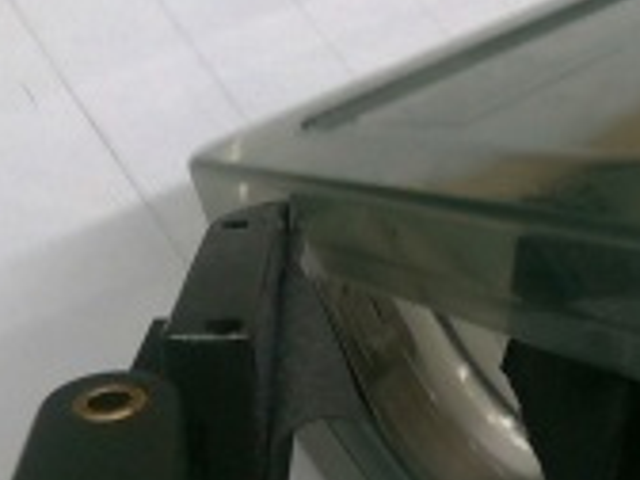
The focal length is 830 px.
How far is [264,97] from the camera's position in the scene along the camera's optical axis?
7.77 inches

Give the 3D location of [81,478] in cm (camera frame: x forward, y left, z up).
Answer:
(6.7, 1.9, -2.0)

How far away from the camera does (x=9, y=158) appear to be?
0.582 ft

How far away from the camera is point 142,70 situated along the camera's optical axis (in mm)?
195

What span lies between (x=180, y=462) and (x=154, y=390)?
1.1 centimetres

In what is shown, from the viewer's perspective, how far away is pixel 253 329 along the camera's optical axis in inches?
3.25

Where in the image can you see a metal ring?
(451, 424)

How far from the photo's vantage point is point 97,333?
0.161 metres

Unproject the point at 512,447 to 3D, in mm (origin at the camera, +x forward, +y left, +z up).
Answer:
(112, -27, -29)

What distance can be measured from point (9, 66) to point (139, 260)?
0.180ft

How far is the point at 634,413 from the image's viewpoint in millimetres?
79

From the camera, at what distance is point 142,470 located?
68 millimetres

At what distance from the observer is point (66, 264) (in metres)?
0.167
